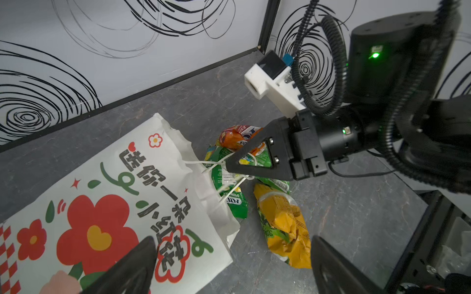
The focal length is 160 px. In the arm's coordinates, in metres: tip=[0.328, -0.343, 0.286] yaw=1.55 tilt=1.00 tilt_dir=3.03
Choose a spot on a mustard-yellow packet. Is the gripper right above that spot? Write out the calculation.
Mustard-yellow packet: pixel (283, 224)
Going straight down, the gripper lands at: (222, 246)
Error right in the picture ≈ 0.099 m
Error up in the picture ≈ 0.029 m
Picture right, in the arm's axes = (cos(yaw), sin(yaw)) = (cos(1.55), sin(1.55)) = (0.021, 1.000)
Picture up, in the arm's axes = (-sin(yaw), cos(yaw)) = (-1.000, 0.021)
Move = error right × picture right + error up × picture up = 0.099 × (0.021, 1.000) + 0.029 × (-1.000, 0.021) = (-0.027, 0.100) m
Goal = tip + move = (0.328, -0.343) + (-0.027, 0.100) = (0.301, -0.243) m
Distance to move = √((-0.027)² + 0.100²) = 0.104 m
Lined up (within 0.02 m)? 0.104 ≥ 0.02, so no
